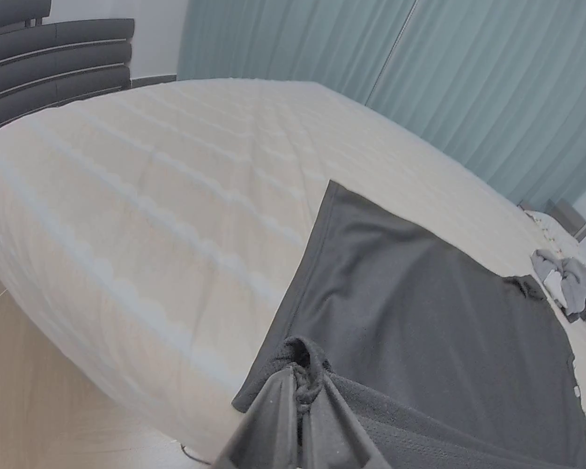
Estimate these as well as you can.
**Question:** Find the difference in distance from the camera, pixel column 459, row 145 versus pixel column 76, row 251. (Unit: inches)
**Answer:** 47.3in

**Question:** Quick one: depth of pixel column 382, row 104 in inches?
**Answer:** 56.2in

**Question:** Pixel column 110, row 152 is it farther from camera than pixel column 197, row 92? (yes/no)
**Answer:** No

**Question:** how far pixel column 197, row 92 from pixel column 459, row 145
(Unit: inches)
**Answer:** 62.5in

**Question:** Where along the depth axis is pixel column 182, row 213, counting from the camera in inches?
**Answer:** 9.0in

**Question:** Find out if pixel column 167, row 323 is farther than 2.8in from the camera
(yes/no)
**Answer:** Yes

